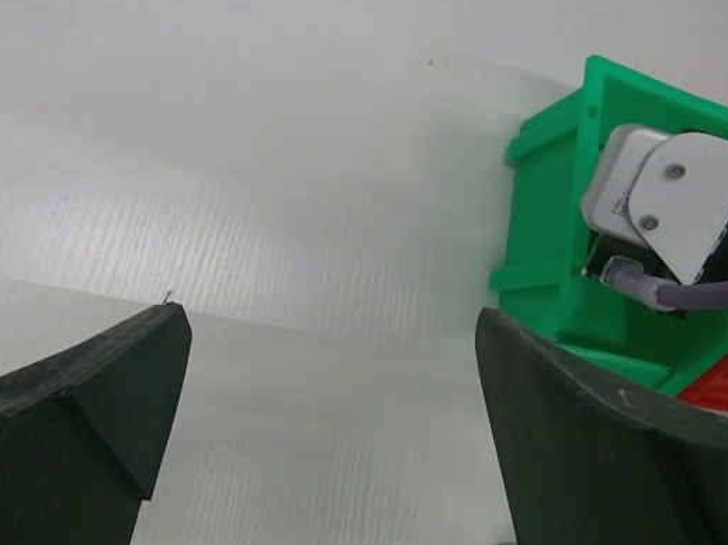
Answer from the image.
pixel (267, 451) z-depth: 29.7 centimeters
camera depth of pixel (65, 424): 8.6 centimeters
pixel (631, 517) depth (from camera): 6.8 centimeters
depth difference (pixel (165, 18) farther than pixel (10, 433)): 23.3 centimeters
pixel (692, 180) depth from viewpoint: 19.7 centimeters
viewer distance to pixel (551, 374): 9.6 centimeters
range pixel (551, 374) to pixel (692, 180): 14.1 centimeters
